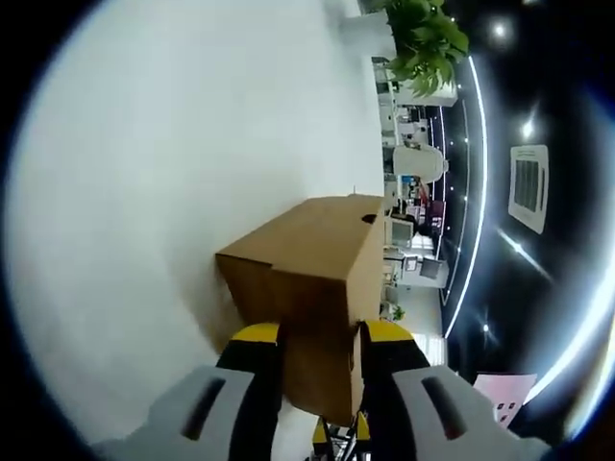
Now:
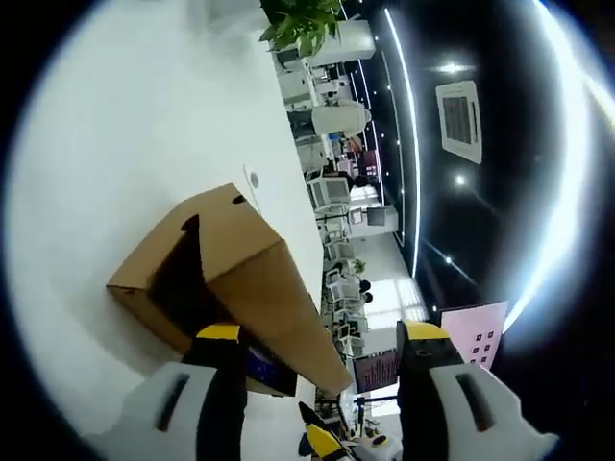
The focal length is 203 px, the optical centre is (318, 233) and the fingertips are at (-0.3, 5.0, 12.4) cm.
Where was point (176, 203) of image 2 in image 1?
[301, 198]
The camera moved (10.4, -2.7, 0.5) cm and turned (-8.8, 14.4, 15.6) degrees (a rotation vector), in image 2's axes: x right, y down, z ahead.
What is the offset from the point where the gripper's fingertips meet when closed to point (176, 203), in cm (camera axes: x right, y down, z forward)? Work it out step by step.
In image 1: (301, 198)
Lens distortion: too large to triangulate
Depth by eye: about 21.5 cm
Right of the camera: about -18.6 cm
Down from the camera: about -4.0 cm
From the fingertips = (right, down, depth) - fingertips = (-18.6, -4.0, 21.5) - (-0.3, 5.0, 12.4) = (-18.3, -9.0, 9.1) cm
If I closed now, would that point be between the fingertips? no
